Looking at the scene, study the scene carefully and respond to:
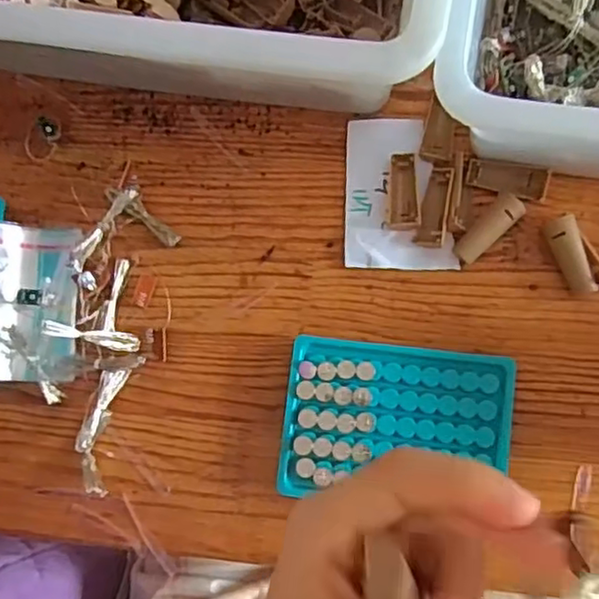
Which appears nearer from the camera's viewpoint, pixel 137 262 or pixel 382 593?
pixel 382 593

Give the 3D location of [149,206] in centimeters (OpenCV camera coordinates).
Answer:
(-10.0, -6.1, 43.9)

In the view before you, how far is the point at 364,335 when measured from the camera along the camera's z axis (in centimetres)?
40.7

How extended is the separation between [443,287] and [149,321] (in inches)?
7.48

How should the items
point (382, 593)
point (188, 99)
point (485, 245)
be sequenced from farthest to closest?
point (188, 99)
point (485, 245)
point (382, 593)

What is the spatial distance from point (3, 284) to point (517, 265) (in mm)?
326

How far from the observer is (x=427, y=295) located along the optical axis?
40.7 centimetres

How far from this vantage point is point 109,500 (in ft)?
1.354

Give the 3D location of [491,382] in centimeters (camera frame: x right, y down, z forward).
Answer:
(11.3, 4.9, 37.6)

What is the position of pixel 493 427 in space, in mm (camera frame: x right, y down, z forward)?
(113, 75, 372)

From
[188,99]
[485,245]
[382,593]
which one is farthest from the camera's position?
[188,99]

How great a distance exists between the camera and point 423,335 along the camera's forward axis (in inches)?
15.93

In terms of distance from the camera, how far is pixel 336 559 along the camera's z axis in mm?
179

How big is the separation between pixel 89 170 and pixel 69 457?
0.190 m

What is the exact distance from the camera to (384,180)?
41.9cm

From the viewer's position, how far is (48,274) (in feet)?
1.401

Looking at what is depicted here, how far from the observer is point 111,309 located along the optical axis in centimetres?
42.7

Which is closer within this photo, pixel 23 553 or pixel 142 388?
pixel 142 388

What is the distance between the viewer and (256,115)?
1.452 feet

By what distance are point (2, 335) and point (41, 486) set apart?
0.099 m

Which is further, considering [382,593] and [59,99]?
[59,99]

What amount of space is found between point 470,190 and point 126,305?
234 mm

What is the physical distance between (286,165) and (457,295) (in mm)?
141
